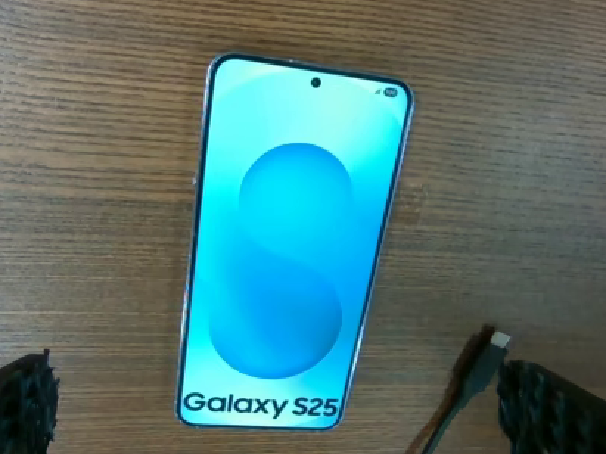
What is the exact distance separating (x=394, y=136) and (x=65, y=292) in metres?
0.132

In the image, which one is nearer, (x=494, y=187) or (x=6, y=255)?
(x=6, y=255)

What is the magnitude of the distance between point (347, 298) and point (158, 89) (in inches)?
4.03

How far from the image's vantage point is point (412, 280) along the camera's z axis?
199 millimetres

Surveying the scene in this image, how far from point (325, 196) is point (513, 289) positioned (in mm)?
100

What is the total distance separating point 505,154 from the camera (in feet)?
0.618

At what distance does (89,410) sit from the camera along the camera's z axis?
0.629 feet

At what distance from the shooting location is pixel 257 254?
0.174 meters

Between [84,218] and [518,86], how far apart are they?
0.166 metres

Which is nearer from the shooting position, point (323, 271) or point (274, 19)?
point (274, 19)

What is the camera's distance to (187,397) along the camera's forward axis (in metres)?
0.189

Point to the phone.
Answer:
(294, 251)

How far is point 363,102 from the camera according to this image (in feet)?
0.531

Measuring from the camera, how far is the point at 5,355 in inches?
6.99

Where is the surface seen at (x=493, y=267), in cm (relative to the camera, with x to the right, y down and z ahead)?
(8.0, 1.7, 20.5)

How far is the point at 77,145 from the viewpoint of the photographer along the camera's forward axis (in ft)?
0.516

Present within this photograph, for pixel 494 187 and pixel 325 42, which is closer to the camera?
pixel 325 42

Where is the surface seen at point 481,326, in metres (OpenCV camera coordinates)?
(0.078, 0.044, 0.214)
